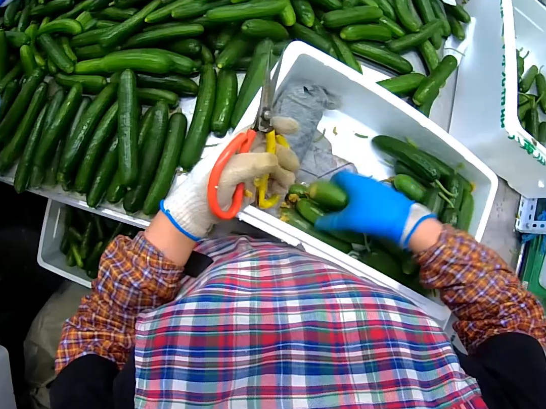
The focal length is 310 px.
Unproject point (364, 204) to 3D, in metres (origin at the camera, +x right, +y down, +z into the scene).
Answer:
(0.121, -0.001, 0.399)

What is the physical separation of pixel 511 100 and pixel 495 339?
0.387 metres

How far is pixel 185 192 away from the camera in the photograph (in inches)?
12.91

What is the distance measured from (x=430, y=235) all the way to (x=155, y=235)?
12.52 inches

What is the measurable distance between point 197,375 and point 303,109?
38.5 cm

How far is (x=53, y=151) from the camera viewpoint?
0.452 m

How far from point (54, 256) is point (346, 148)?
1015 mm

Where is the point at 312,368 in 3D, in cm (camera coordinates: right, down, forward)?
(2.6, 11.2, 19.0)

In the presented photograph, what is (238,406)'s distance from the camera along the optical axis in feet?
0.537

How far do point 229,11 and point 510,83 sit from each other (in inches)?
19.06

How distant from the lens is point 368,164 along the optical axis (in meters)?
0.528

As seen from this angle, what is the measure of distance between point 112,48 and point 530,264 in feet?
3.242

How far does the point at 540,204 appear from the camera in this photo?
0.546 m

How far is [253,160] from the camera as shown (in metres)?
0.313

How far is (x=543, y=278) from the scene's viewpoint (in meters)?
0.512

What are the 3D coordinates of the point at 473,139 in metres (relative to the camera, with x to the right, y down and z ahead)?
(0.375, -0.132, 0.489)

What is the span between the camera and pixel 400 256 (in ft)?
1.490

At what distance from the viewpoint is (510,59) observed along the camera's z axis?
1.284 ft
